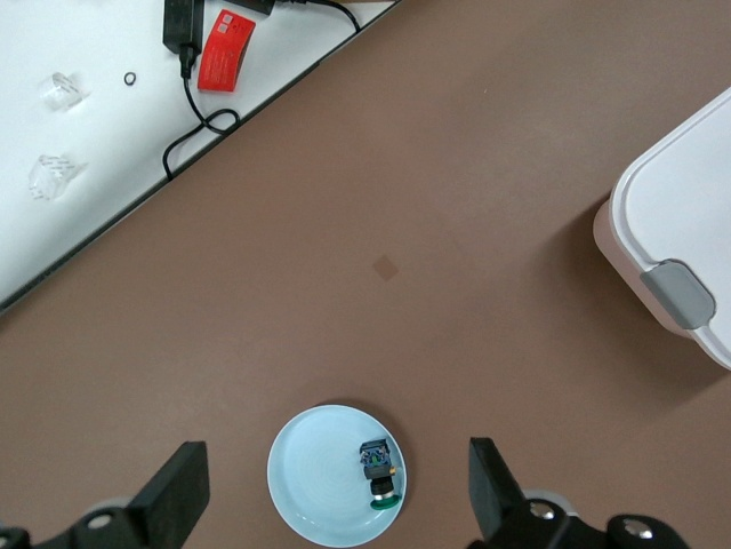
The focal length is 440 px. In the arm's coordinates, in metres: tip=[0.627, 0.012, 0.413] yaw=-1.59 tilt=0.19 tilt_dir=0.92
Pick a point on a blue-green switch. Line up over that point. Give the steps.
Blue-green switch: at (379, 467)
Going straight down, the gripper lands at: (411, 332)
Gap right in the image ≈ -0.042 m
Gap up in the image ≈ -0.167 m
Image right, in the arm's axes = (cos(yaw), sin(yaw)) = (cos(-1.59), sin(-1.59)) = (-0.019, -1.000)
Image up, in the arm's axes = (-sin(yaw), cos(yaw)) = (1.000, -0.019)
Move = gap right · image right + gap up · image up = -0.042 · (-0.019, -1.000) + (-0.167) · (1.000, -0.019) = (-0.166, 0.045) m
New position = tip + move = (0.627, 0.012) + (-0.166, 0.045) = (0.461, 0.057) m
Length of the move = √((-0.166)² + 0.045²) = 0.172 m
Lined up already (within 0.02 m)? 0.172 ≥ 0.02, so no
